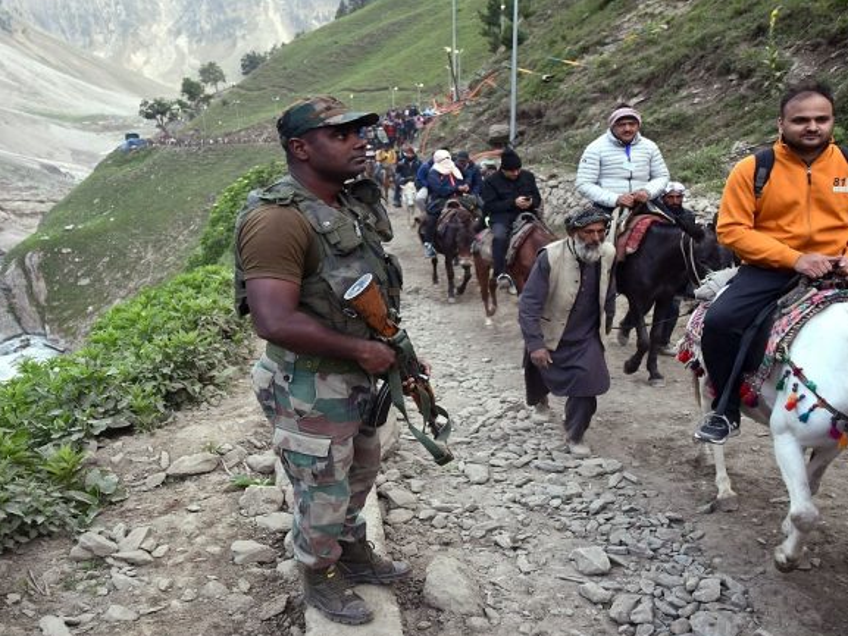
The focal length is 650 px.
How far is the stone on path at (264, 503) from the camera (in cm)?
414.8
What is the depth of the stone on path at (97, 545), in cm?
358.4
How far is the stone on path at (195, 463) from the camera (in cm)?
463.7
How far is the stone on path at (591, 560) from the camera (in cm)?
375.8
